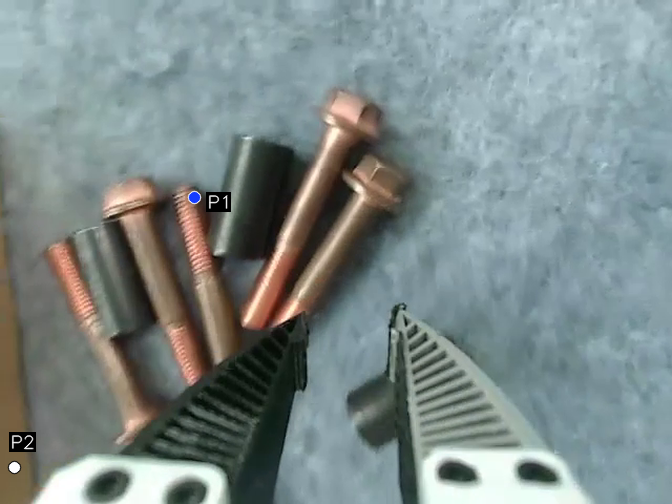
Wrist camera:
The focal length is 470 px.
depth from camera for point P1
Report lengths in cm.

14.6 centimetres.

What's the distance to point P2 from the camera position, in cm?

16.5 centimetres.

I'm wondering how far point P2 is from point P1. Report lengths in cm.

11.7 centimetres.

